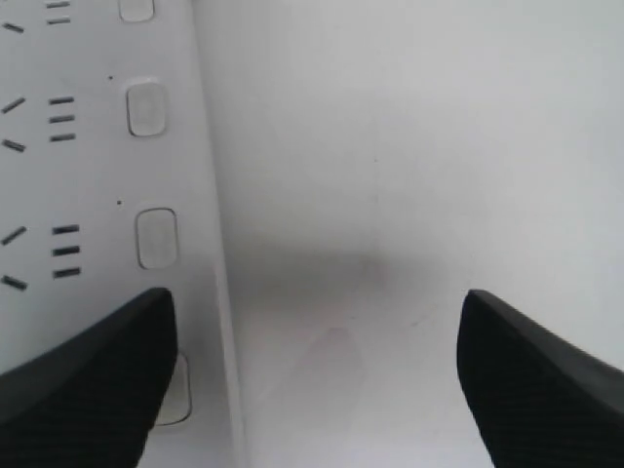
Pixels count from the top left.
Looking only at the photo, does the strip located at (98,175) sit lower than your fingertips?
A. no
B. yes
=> A. no
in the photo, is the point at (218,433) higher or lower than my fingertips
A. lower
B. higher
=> A. lower
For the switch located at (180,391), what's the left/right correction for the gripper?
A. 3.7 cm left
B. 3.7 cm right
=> A. 3.7 cm left
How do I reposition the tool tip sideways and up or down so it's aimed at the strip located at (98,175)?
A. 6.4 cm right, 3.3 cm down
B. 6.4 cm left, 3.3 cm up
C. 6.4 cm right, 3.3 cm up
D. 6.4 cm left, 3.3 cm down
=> B. 6.4 cm left, 3.3 cm up
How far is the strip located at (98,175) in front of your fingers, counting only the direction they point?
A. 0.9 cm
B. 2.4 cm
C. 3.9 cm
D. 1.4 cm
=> C. 3.9 cm
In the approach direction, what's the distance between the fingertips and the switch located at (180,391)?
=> 0.7 cm
